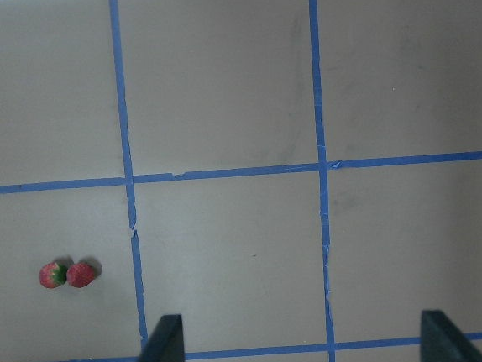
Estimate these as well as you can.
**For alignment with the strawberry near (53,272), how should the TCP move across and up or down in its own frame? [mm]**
The gripper should go 279 mm left and 86 mm down.

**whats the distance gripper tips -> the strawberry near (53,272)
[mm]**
421 mm in a straight line.

